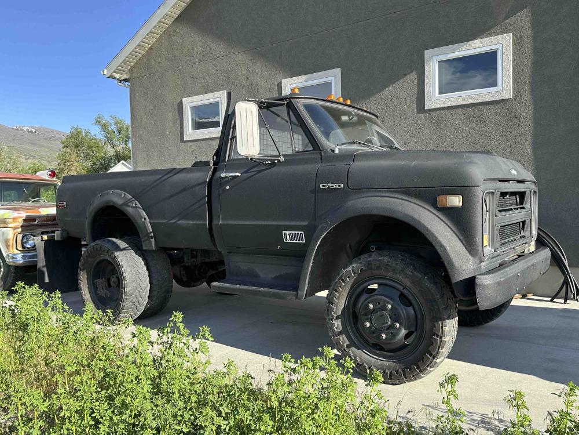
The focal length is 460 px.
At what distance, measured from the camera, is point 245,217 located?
421 centimetres

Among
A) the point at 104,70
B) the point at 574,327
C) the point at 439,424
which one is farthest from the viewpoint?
the point at 104,70

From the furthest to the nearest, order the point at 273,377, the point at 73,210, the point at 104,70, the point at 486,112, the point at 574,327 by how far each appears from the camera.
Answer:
1. the point at 104,70
2. the point at 486,112
3. the point at 73,210
4. the point at 574,327
5. the point at 273,377

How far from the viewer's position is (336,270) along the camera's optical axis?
13.2 feet

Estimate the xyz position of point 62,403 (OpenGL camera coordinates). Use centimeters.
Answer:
(-121, -99, -247)

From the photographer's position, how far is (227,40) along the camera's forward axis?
947 centimetres

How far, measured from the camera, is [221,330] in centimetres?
488

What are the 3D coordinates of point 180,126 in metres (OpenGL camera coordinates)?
(-2.37, 1.98, -10.13)

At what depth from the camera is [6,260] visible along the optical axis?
6.66 meters

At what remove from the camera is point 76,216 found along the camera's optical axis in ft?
18.5

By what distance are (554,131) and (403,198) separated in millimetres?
4107

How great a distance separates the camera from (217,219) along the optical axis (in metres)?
4.39

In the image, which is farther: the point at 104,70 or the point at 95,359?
the point at 104,70

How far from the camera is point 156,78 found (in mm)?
10641

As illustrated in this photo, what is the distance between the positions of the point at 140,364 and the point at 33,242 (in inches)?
198

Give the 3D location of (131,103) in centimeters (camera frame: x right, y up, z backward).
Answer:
(-381, 275, -1120)

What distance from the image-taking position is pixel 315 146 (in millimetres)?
3975

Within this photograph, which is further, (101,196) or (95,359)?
(101,196)

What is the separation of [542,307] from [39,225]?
710 centimetres

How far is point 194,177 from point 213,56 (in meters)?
5.96

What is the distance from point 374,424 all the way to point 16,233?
6.37 m

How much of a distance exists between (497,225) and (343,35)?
5613mm

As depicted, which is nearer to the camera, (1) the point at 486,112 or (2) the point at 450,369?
(2) the point at 450,369
